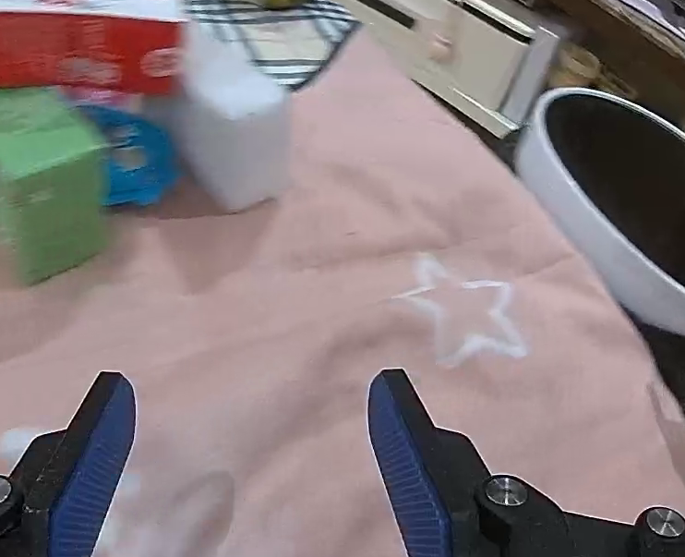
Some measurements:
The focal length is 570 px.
How far does the spot at <642, 478> lie from the point of view of this shot? No need to be exact.

0.19 m

How far does the spot at <426, 50> lie from the point of view of this shot? No need to be exact.

1.15 m

How far does the spot at <176, 232> lie from the point of view of this shot? No need to be exact.

0.20 m

